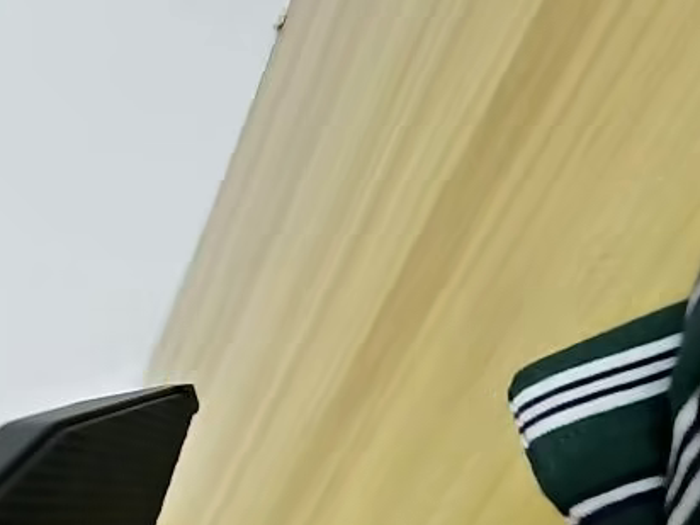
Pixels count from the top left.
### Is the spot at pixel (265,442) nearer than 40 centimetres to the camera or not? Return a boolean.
true

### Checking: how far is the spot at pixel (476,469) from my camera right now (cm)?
The depth is 13.4 centimetres.

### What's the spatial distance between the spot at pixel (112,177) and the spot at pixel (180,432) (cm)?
About 56.1 centimetres.

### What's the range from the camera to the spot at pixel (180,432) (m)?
That's 0.090 metres.

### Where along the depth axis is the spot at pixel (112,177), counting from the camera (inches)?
Roughly 23.5 inches.

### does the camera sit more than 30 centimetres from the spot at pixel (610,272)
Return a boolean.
false

